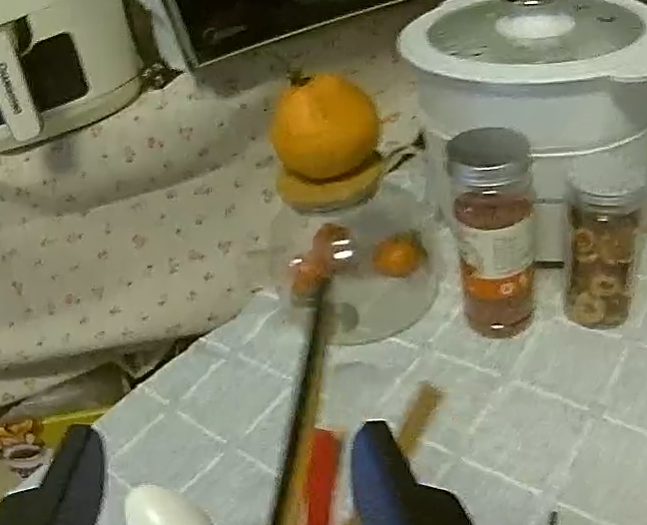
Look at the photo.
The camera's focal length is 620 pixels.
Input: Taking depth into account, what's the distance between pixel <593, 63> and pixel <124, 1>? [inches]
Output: 19.3 in
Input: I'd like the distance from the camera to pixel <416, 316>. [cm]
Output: 48.8 cm
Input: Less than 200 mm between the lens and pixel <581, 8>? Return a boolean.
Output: false
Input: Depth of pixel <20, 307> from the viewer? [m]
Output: 0.657 m
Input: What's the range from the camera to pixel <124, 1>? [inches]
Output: 24.2 in
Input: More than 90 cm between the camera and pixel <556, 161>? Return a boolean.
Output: false
